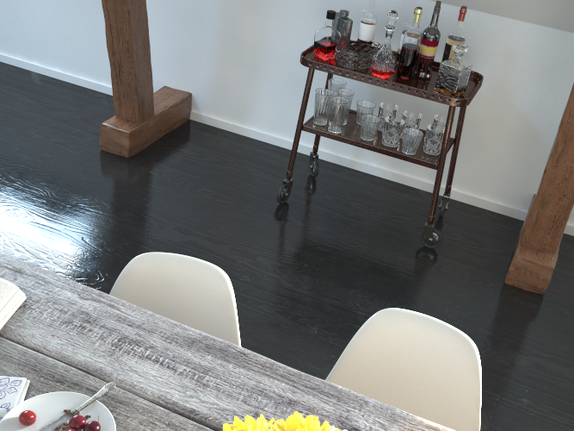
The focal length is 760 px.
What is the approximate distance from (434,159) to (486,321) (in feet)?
2.46

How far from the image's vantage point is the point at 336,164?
4.11 meters

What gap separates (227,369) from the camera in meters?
1.54

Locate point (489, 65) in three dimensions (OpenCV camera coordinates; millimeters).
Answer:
(943, -696, 3564)

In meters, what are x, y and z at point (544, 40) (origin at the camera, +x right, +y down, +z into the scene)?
(1.15, -0.78, 3.42)

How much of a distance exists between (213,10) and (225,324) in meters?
2.60

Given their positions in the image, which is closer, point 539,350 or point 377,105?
point 539,350

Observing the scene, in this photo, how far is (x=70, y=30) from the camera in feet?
14.6

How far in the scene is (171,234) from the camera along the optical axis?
335 centimetres

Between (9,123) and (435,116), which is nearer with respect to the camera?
(435,116)

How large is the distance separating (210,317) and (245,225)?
65.9 inches

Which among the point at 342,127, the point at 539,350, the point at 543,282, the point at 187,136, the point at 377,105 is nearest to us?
the point at 539,350

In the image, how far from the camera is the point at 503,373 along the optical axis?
111 inches

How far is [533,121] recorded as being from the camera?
360 centimetres

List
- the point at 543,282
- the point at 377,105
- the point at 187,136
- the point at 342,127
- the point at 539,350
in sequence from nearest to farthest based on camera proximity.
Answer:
the point at 539,350
the point at 543,282
the point at 342,127
the point at 377,105
the point at 187,136

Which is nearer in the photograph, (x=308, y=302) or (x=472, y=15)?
(x=308, y=302)

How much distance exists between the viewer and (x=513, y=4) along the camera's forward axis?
3.34 m

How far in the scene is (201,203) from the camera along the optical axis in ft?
11.8

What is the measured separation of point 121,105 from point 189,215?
2.57 feet

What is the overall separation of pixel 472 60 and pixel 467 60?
0.02 metres

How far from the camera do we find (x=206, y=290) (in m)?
1.81

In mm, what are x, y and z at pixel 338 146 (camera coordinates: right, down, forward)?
(276, -365, 4076)

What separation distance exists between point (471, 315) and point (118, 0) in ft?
6.88
